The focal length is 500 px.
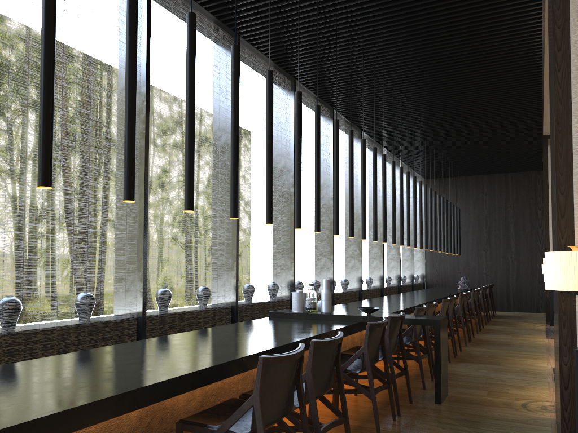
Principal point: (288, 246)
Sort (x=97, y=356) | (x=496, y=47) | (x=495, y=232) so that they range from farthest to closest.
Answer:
(x=495, y=232)
(x=496, y=47)
(x=97, y=356)

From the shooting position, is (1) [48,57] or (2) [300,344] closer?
(1) [48,57]

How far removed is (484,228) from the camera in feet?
47.3

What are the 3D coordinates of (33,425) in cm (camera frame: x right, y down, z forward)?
(-88, 62, 173)

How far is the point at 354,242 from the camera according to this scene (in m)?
9.54

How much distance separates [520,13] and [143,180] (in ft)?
14.1

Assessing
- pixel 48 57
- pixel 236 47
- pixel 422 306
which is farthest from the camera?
pixel 422 306

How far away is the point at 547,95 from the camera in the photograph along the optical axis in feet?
27.9

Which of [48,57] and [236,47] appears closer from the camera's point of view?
[48,57]

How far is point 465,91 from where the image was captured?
7.64 meters

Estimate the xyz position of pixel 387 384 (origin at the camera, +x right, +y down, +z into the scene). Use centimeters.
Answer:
(79, 112, 403)

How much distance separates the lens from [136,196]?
14.5 feet

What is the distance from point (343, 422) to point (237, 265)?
2.92 metres

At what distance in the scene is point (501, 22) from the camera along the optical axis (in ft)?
18.1

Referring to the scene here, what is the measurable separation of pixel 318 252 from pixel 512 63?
3805 mm

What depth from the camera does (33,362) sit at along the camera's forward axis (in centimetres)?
277

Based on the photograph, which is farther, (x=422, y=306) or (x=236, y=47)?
(x=422, y=306)

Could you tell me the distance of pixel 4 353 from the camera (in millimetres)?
3310

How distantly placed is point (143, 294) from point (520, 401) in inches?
140

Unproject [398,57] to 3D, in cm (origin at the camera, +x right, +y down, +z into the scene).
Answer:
(141, -244, 644)

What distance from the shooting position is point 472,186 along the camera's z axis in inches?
575

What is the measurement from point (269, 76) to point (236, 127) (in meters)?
0.75

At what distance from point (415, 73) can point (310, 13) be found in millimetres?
2241
